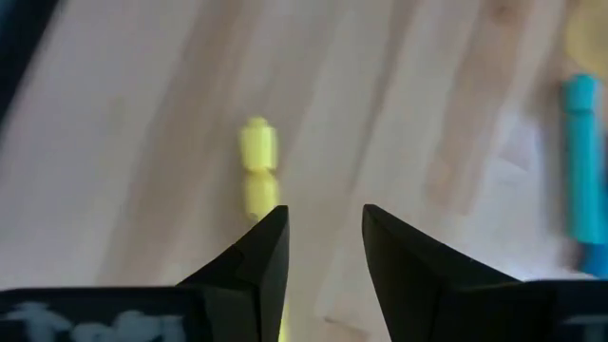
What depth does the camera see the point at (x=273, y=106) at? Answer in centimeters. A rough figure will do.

18

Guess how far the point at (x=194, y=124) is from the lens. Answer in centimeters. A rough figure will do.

17

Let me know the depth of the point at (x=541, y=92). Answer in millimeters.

227

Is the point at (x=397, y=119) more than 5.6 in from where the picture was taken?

yes

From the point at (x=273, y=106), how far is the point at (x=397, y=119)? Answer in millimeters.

81

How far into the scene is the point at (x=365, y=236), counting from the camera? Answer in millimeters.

102

